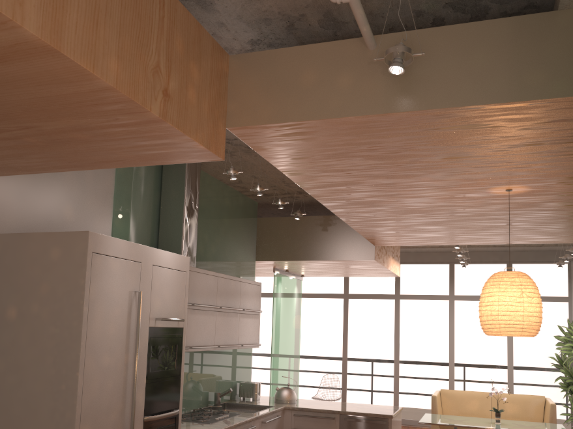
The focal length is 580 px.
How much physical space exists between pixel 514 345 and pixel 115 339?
8697 mm

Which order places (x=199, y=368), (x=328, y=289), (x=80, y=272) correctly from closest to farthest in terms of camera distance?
1. (x=80, y=272)
2. (x=199, y=368)
3. (x=328, y=289)

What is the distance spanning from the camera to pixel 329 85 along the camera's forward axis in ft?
9.54

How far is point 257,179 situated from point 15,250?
3363 millimetres

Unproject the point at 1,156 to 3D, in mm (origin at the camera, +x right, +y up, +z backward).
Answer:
(-1512, 306, -3087)

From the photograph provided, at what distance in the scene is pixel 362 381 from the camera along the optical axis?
11009 mm

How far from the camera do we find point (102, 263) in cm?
337

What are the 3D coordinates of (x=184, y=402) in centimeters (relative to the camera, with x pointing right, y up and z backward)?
(-101, -187, -558)

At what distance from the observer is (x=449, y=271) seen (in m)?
10.9

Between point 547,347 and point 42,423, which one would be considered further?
point 547,347

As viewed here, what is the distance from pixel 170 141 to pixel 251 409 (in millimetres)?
4336

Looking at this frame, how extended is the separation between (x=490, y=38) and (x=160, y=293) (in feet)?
8.45

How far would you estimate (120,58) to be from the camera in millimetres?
2199

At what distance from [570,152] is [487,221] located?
6.66ft

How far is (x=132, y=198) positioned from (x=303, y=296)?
7.25m

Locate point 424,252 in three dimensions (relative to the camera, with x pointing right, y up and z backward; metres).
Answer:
(2.65, -0.74, -11.08)

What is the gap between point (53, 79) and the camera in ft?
6.88

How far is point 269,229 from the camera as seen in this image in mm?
7494

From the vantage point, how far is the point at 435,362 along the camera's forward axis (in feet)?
34.9

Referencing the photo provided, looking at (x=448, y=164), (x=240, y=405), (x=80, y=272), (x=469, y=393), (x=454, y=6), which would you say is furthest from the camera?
(x=469, y=393)

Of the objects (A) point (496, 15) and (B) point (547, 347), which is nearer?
(A) point (496, 15)

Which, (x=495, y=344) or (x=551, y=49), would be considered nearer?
(x=551, y=49)

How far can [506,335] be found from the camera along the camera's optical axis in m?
3.79
